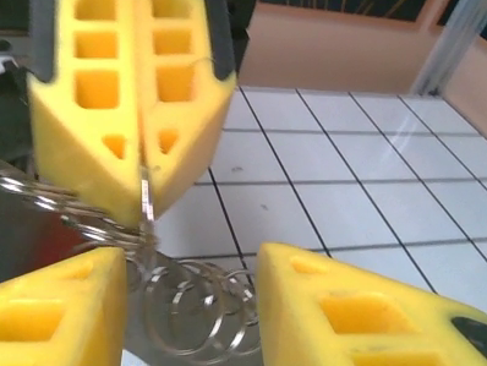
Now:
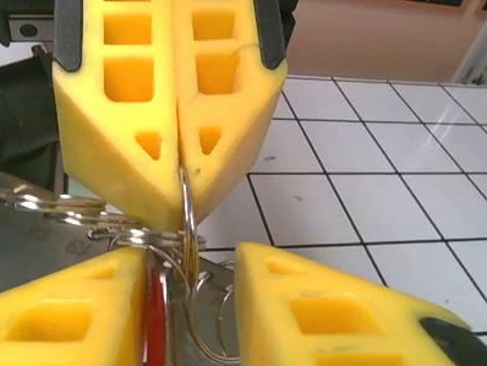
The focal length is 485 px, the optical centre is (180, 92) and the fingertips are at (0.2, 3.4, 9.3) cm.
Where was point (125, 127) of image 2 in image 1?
[94, 131]
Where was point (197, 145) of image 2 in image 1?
[157, 145]
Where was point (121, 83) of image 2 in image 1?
[90, 92]
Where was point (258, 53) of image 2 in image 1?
[211, 66]
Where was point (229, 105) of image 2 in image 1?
[185, 111]
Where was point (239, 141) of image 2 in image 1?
[193, 142]
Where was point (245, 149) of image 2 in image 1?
[198, 149]
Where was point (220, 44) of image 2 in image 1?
[178, 58]
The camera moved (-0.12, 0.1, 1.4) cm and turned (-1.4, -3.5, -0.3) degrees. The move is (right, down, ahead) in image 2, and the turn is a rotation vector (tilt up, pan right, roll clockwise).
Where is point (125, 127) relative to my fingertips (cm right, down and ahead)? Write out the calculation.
Same point in image 1: (94, 131)
Lens distortion: small
Without the rotation = (94, 131) rotated by (1.4, 3.5, 0.3) degrees = (124, 118)
Shift in y = 118 − 127 = -9 px, too small to triangulate
Depth by eye ≈ 9.6 cm
Right of the camera = (x − centre x) × depth / focal length = (125 − 180) × 9.6 / 485 = -1.1 cm
Down from the camera = (y − centre y) × depth / focal length = (127 − 92) × 9.6 / 485 = 0.7 cm
From the fingertips = (right, down, depth) − fingertips = (-1.1, 0.7, 9.6) − (0.2, 3.4, 9.3) = (-1.3, -2.7, 0.3) cm
If I closed now, would that point be between the fingertips? no
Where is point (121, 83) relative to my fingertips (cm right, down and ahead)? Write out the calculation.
Same point in image 1: (90, 92)
Lens distortion: small
Without the rotation = (90, 92) rotated by (1.4, 3.5, 0.3) degrees = (120, 80)
Shift in y = 80 − 83 = -3 px, too small to triangulate
Depth by eye ≈ 10.6 cm
Right of the camera = (x − centre x) × depth / focal length = (121 − 180) × 10.6 / 485 = -1.3 cm
Down from the camera = (y − centre y) × depth / focal length = (83 − 92) × 10.6 / 485 = -0.2 cm
From the fingertips = (right, down, depth) − fingertips = (-1.3, -0.2, 10.6) − (0.2, 3.4, 9.3) = (-1.5, -3.6, 1.3) cm
If I closed now, would that point be between the fingertips? no
